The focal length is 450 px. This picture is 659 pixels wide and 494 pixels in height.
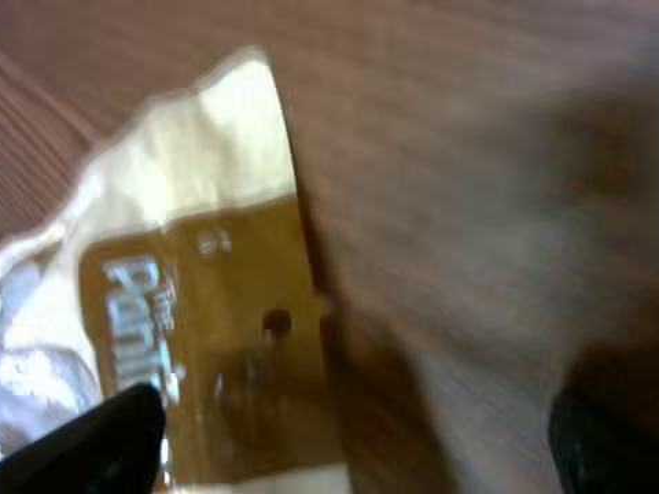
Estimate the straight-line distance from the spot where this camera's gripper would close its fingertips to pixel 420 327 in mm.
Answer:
27

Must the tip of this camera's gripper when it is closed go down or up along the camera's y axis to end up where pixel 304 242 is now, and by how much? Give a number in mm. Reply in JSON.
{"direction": "up", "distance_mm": 36}

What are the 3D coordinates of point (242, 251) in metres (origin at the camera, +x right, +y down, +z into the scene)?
(-0.023, 0.001, 0.124)

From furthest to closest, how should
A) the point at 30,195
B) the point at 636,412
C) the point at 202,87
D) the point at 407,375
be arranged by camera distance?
the point at 30,195 → the point at 202,87 → the point at 407,375 → the point at 636,412

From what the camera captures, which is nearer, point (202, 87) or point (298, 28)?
point (298, 28)

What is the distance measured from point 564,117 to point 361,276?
0.061m

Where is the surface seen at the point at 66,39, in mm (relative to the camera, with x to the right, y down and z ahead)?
(-100, -79, 175)

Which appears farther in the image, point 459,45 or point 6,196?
point 6,196

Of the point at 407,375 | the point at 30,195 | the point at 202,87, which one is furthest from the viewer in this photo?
the point at 30,195

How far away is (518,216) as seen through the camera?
3.79 inches

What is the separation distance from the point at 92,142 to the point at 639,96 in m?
0.175

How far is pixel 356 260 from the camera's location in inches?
4.68

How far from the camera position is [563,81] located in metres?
0.089

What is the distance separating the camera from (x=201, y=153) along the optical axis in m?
0.135

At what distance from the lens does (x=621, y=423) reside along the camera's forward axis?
71 millimetres

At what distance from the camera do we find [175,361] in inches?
4.96

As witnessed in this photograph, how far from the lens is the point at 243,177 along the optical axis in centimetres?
12.9

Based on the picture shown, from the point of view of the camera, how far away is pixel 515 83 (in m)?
0.094

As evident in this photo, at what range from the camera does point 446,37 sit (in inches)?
3.95

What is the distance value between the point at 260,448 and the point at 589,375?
8.4cm

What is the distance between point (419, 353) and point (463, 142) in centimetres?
5.3

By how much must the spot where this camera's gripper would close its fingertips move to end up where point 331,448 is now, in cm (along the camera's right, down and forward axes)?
(-0.6, 2.1, 2.8)

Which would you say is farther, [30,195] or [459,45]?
[30,195]

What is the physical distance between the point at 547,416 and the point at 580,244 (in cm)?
4.0

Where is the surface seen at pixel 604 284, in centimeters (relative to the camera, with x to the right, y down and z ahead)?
(5.7, 0.8, 8.8)

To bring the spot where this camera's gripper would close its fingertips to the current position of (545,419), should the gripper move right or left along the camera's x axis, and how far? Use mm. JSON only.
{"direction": "right", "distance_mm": 43}

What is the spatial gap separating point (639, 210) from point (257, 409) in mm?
102
